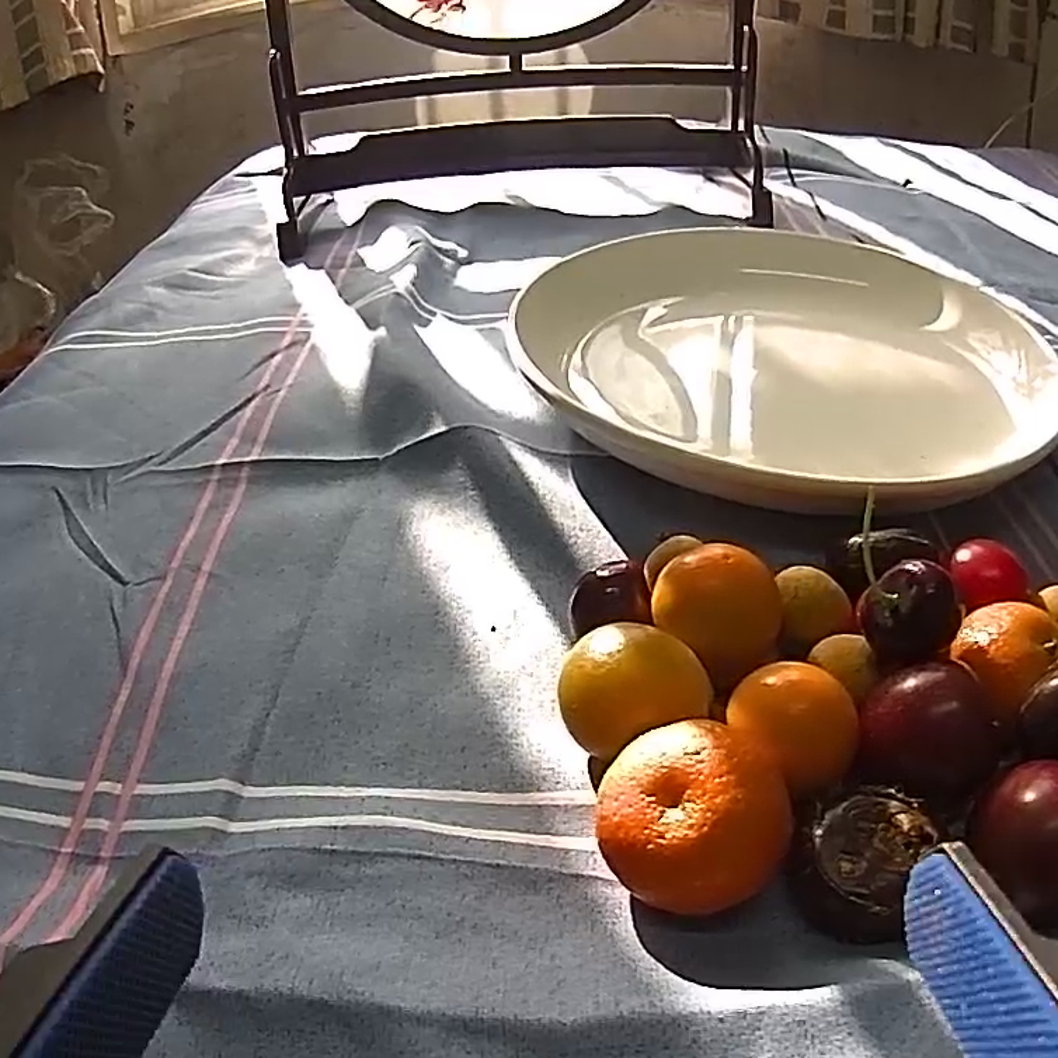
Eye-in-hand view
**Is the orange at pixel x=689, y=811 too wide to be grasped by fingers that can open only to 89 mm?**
no

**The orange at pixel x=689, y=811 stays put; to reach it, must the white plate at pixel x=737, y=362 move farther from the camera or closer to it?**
closer

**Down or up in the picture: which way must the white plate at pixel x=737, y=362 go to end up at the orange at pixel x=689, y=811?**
down

